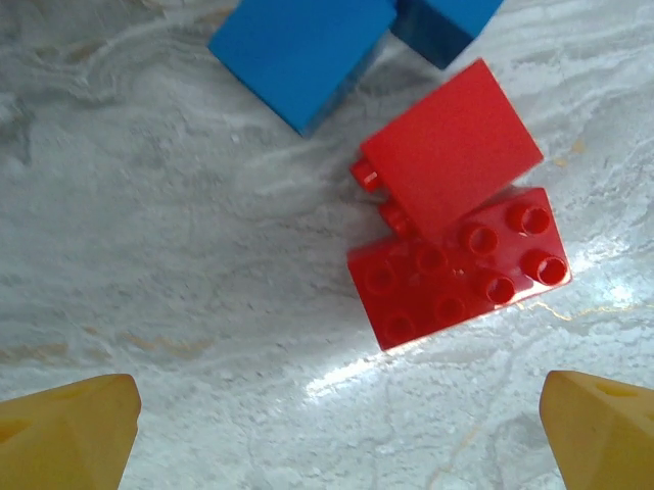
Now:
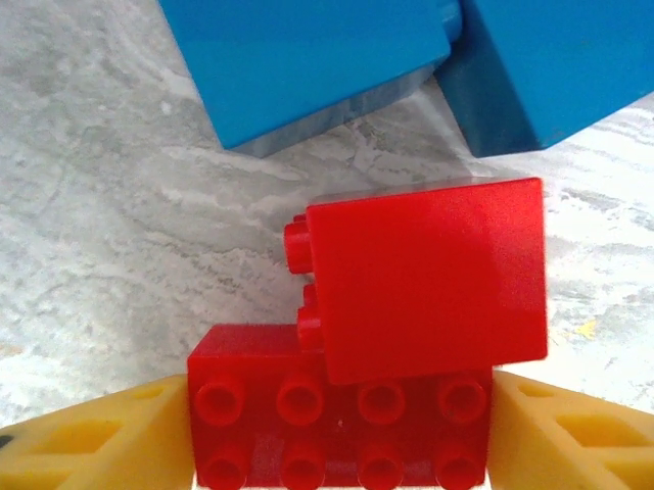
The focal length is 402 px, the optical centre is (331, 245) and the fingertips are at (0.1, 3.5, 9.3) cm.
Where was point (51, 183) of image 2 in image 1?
[186, 220]
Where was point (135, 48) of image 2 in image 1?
[201, 111]
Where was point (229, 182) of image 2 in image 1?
[295, 165]
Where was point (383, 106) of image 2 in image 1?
[368, 69]
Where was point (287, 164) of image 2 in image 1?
[327, 135]
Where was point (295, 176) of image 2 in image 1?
[335, 140]
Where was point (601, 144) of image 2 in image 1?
[521, 20]
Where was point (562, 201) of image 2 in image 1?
[515, 70]
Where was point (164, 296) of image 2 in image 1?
[287, 260]
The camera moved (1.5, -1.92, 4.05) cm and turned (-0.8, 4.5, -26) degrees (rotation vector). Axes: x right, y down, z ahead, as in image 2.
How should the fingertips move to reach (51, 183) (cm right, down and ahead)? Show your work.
Match in image 1: (186, 220)
Lens distortion: small
Without the rotation = (186, 220) rotated by (0.8, -4.5, 26) degrees = (178, 143)
Parallax in x = 178 - 51 = 127 px
Pixels from centre = 178 - 331 = -153 px
Depth = (focal length * move right - pixels from centre * move ahead) / parallax = (402 * 1.5 - (-153) * 4.05) / 127 = (603 - (-619.65)) / 127 = 1222.65 / 127 = 9.6 cm
Right of the camera = (x - centre x) * depth / focal length = (51 - 331) * 9.6 / 402 = -6.7 cm
Down from the camera = (y - centre y) * depth / focal length = (183 - 245) * 9.6 / 402 = -1.5 cm
Offset = (right, down, depth) - fingertips = (-6.7, -1.5, 9.6) - (0.1, 3.5, 9.3) = (-6.8, -5.0, 0.3) cm
Between the fingers? no
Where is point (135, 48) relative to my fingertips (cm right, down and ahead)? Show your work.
Match in image 1: (201, 111)
Lens distortion: small
Without the rotation = (201, 111) rotated by (0.8, -4.5, 26) degrees = (242, 50)
Parallax in x = 242 - 135 = 107 px
Pixels from centre = 242 - 331 = -89 px
Depth = (focal length * move right - pixels from centre * move ahead) / parallax = (402 * 1.5 - (-89) * 4.05) / 107 = (603 - (-360.45)) / 107 = 963.45 / 107 = 9.0 cm
Right of the camera = (x - centre x) * depth / focal length = (135 - 331) * 9.0 / 402 = -4.4 cm
Down from the camera = (y - centre y) * depth / focal length = (48 - 245) * 9.0 / 402 = -4.4 cm
Offset = (right, down, depth) - fingertips = (-4.4, -4.4, 9.0) - (0.1, 3.5, 9.3) = (-4.5, -7.9, -0.3) cm
Between the fingers? no
